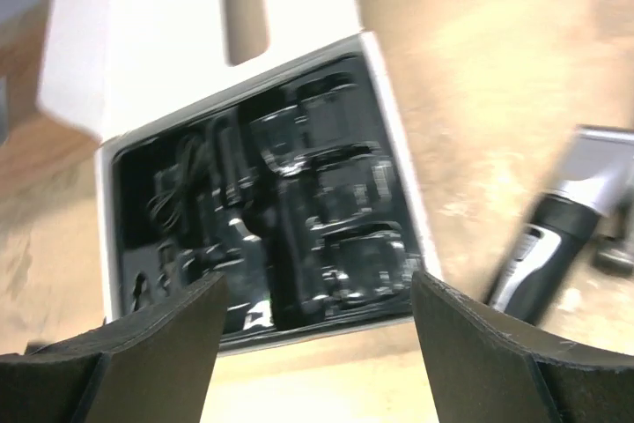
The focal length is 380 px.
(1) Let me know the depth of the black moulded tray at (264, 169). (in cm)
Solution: 30.7 centimetres.
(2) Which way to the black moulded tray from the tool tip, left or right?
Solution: Left.
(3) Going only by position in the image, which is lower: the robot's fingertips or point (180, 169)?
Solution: The robot's fingertips.
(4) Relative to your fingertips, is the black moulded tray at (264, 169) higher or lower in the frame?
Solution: Higher.
